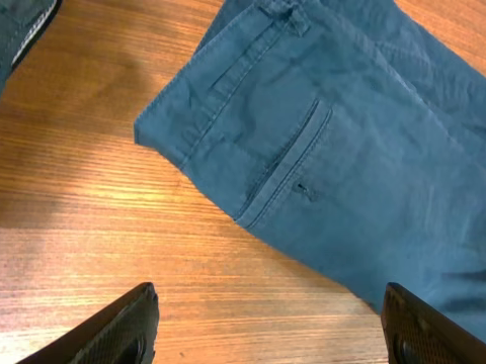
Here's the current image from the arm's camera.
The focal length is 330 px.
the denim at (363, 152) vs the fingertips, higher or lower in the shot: Higher.
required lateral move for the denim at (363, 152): Right.
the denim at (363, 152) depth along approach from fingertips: 20.6 centimeters.
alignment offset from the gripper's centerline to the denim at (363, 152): Right by 8.2 centimeters, down by 3.3 centimeters.
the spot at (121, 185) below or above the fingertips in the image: Above.
